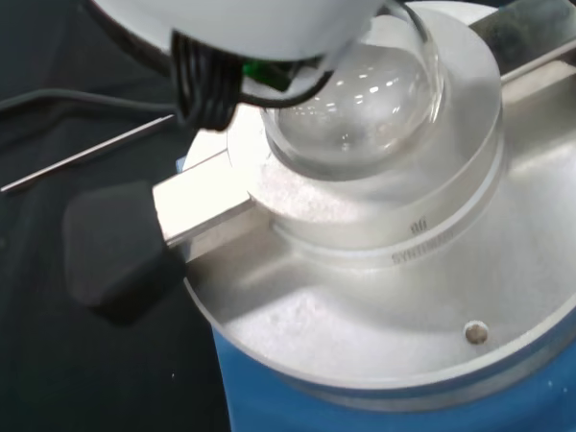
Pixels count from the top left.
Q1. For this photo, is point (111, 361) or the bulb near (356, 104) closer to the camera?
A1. The bulb near (356, 104).

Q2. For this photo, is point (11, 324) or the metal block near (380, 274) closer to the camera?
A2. The metal block near (380, 274).

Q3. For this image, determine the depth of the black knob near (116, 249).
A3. Around 16.6 cm.

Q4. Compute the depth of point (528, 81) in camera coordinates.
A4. Around 16.2 cm.

